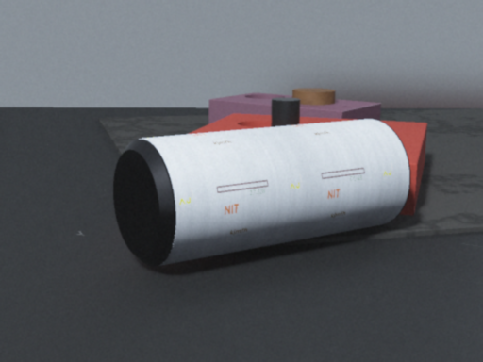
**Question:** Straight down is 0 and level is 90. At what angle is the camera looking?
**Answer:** around 77°

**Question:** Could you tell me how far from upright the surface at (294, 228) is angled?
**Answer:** around 34°

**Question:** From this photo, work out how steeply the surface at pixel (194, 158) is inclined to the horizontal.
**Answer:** around 41°

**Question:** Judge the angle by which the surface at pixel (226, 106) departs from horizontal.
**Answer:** around 90°

